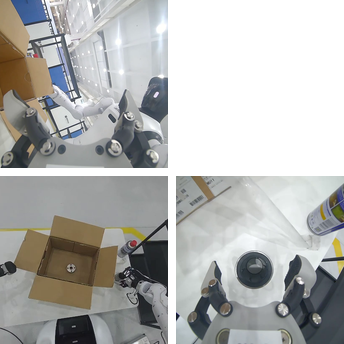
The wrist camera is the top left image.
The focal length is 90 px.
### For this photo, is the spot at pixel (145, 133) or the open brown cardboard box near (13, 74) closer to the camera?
the spot at pixel (145, 133)

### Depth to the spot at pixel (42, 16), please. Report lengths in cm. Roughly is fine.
249 cm

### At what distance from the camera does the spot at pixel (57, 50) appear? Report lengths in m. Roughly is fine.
2.97 m

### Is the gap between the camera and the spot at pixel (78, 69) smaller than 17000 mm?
yep

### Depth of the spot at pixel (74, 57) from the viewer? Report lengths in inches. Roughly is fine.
303 in

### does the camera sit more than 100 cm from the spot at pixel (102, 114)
nope

